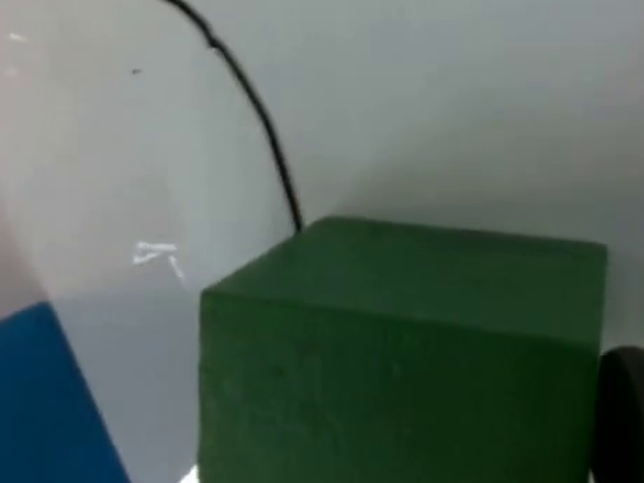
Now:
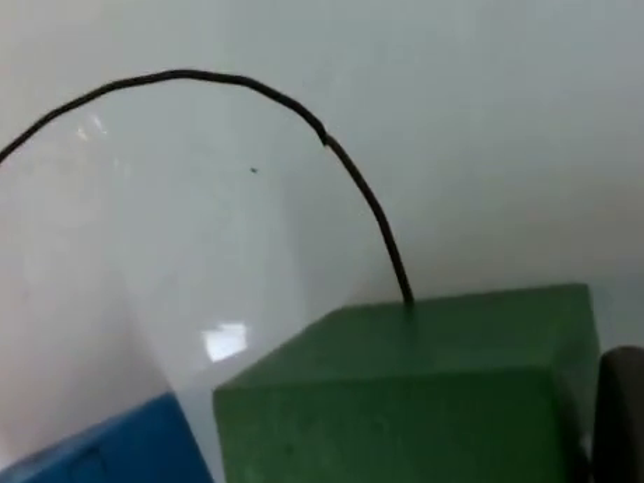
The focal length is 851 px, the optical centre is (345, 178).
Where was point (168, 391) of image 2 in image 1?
[44, 300]
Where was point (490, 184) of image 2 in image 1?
[382, 93]
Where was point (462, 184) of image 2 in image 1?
[354, 92]
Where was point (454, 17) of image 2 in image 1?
out of view
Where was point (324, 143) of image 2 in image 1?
[211, 45]
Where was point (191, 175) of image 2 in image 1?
[67, 75]
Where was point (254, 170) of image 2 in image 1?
[136, 71]
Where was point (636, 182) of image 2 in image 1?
[529, 94]
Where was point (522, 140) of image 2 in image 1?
[417, 47]
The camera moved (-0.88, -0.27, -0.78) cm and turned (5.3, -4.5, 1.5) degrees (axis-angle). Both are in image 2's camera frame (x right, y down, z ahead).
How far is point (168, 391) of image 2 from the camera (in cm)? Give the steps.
Same point in image 1: (44, 300)
Lens distortion: small
Corrected for the turn = (44, 300) rotated by (-5.3, 4.5, -1.5) degrees = (117, 385)
Disparity in x = 117 − 168 = -51 px
Pixels from centre = 117 − 345 = -228 px
Depth = (focal length × move right − pixels from centre × move ahead) / disparity = (851 × (-0.88) − (-228) × (-0.78)) / (-51) = (-748.88 − 177.84) / (-51) = -926.72 / (-51) = 18.2 cm
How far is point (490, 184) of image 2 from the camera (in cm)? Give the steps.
Same point in image 1: (382, 93)
Lens distortion: small
Corrected for the turn = (382, 93) rotated by (-5.3, 4.5, -1.5) degrees = (448, 170)
Disparity in x = 448 − 490 = -42 px
Pixels from centre = 448 − 345 = 103 px
Depth = (focal length × move right − pixels from centre × move ahead) / disparity = (851 × (-0.88) − 103 × (-0.78)) / (-42) = (-748.88 − (-80.34)) / (-42) = -668.54 / (-42) = 15.9 cm
